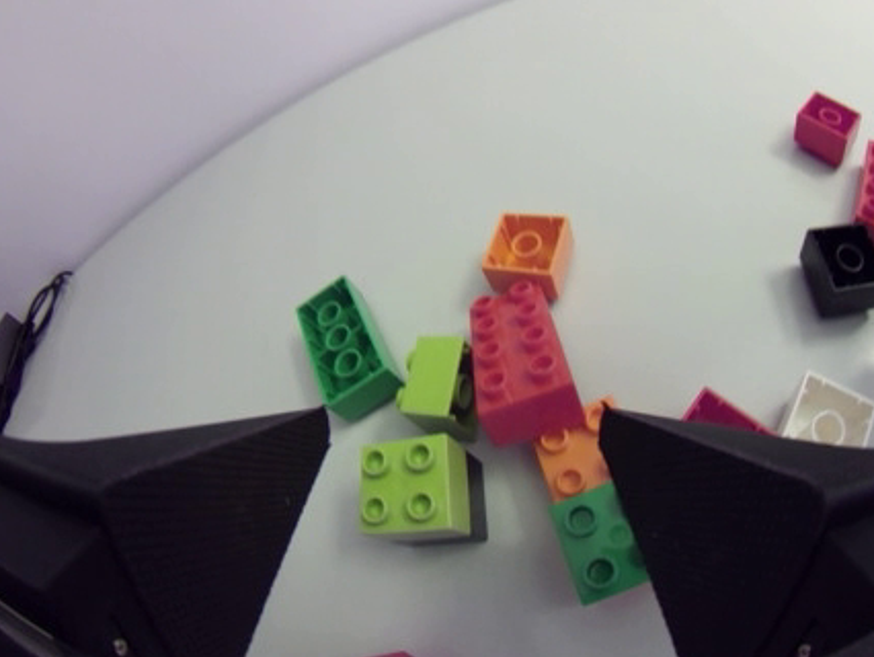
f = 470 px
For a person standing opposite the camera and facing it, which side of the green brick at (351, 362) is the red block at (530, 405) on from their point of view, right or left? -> Left.
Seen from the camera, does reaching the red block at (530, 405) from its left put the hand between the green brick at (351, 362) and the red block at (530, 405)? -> Yes.
